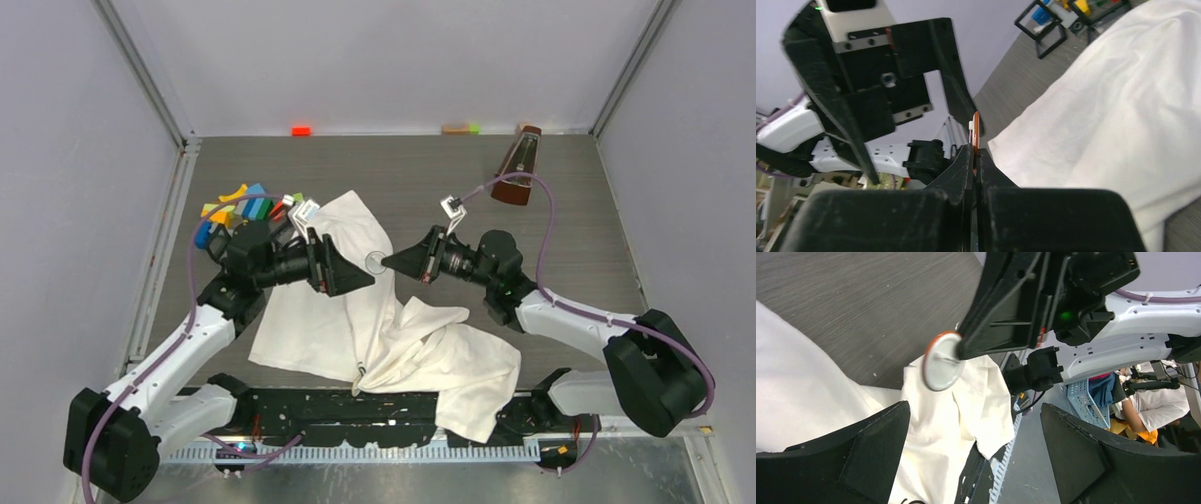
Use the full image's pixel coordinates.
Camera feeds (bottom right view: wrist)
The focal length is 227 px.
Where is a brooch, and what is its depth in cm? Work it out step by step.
Position in the image: (941, 362)
Edge pixels: (939, 334), (946, 389)
Size in pixels = sqrt((946 - 939)^2 + (389 - 334)^2) = 55 px
True size ≈ 4.0 cm
Depth = focal length * true size / size in pixels = 227 * 4.0 / 55 = 16.5 cm
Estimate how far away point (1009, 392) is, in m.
0.568
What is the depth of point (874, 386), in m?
0.324
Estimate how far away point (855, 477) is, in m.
0.083
